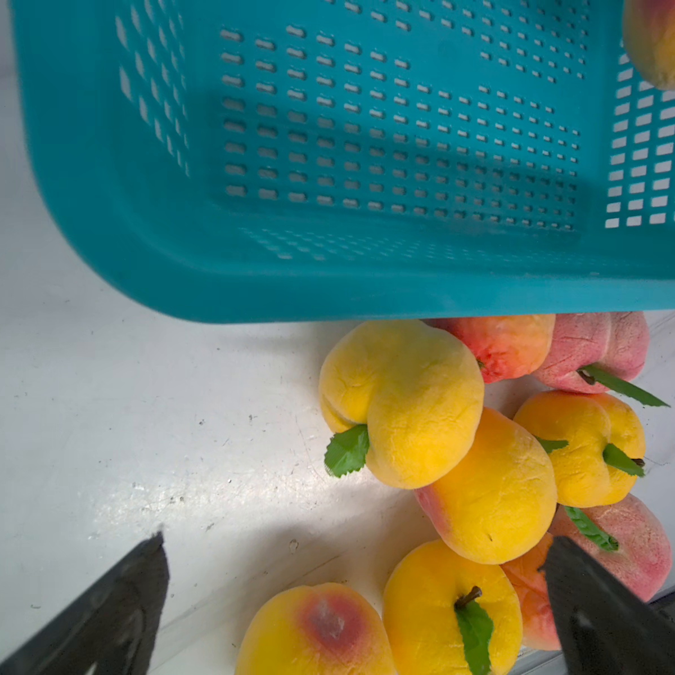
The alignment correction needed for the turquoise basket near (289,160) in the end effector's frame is 27 mm to the left and 77 mm up.
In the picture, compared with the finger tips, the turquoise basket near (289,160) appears higher.
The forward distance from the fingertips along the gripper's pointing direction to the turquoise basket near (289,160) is 143 mm.
